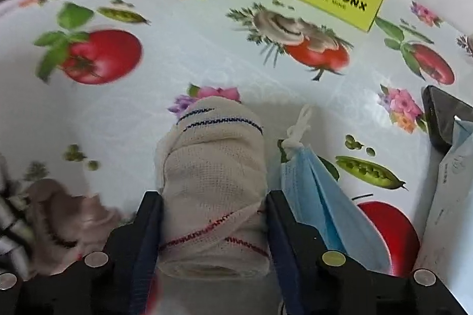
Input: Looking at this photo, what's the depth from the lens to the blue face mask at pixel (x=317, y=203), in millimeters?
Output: 144 mm
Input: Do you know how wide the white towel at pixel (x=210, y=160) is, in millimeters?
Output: 40 mm
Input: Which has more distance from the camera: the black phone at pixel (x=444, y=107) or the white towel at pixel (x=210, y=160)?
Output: the black phone
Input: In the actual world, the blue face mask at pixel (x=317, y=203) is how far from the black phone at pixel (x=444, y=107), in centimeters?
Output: 19.0 cm
